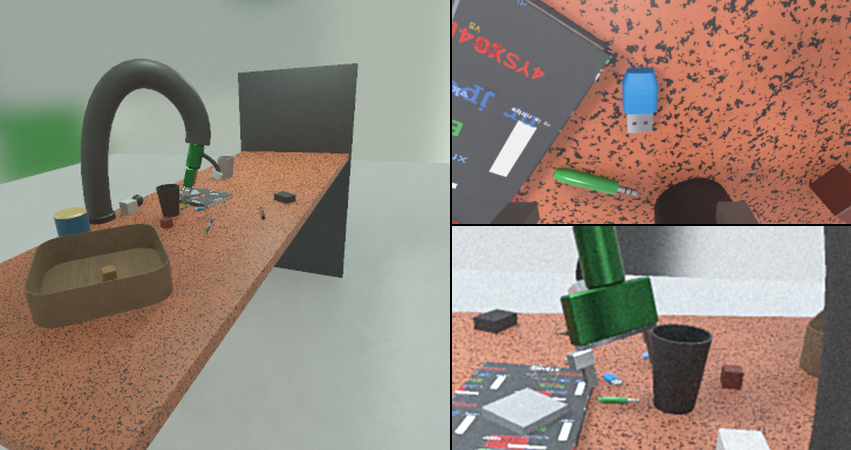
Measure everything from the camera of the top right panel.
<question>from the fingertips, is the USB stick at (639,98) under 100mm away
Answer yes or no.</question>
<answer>yes</answer>
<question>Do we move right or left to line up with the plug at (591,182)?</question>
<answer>Left!</answer>
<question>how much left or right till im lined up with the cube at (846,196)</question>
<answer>It comes to 13.4cm right.</answer>
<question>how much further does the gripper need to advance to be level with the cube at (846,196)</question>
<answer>3.9cm from the fingertips.</answer>
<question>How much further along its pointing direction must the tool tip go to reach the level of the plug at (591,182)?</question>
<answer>Roughly 2.2cm ahead of the tips.</answer>
